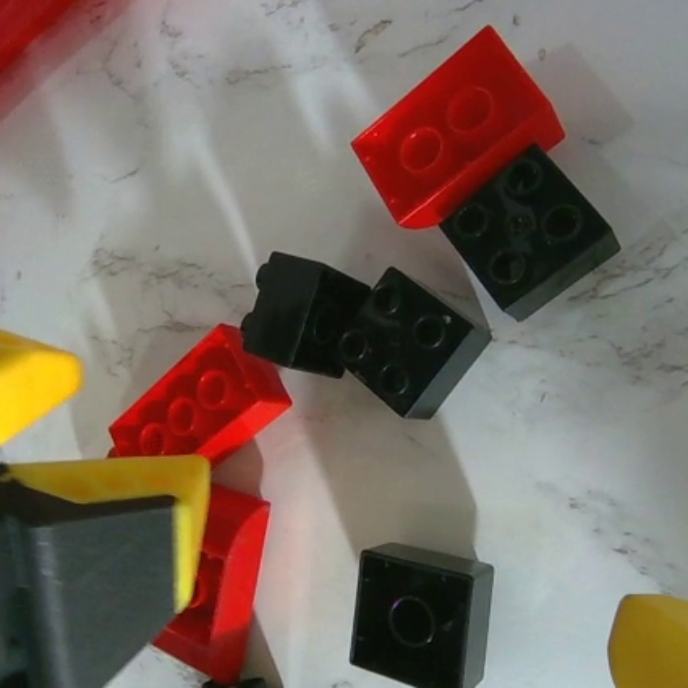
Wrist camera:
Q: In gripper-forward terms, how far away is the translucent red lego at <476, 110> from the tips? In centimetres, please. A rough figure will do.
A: 12
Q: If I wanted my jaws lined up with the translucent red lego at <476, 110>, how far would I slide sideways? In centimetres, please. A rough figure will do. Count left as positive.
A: -5
